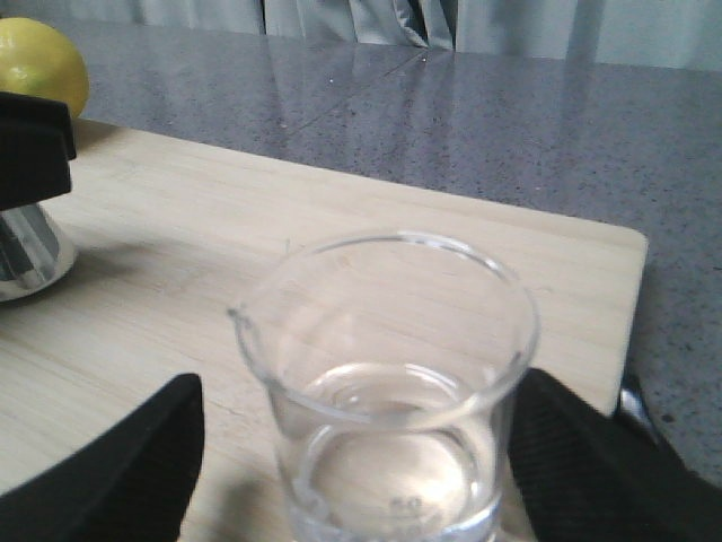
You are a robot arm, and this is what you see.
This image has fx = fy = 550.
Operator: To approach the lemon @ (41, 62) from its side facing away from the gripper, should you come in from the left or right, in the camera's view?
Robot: left
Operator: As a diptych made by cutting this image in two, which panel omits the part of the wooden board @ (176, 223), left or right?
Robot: right
